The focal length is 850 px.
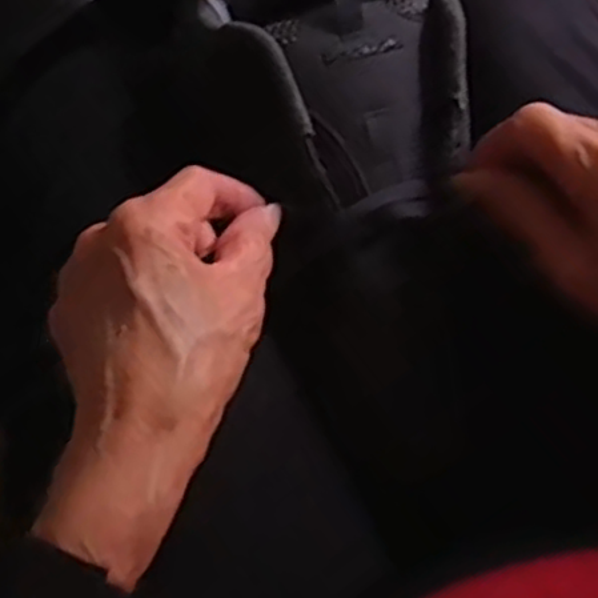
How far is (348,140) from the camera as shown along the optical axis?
14.42 inches

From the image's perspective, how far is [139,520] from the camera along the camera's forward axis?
0.883 ft

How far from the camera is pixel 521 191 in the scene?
366mm

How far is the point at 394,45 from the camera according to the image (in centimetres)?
36.5

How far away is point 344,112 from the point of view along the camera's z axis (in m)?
0.363

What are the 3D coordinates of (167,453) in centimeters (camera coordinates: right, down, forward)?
(-4.3, 4.8, 28.1)

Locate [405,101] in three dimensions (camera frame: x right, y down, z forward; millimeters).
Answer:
(45, -85, 370)

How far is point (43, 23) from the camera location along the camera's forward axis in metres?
0.381

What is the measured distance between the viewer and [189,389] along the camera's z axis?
0.944ft

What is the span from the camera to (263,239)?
1.127 feet

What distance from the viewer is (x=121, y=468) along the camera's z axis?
0.906 ft

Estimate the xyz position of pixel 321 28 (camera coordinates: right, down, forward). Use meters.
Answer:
(0.010, -0.116, 0.360)
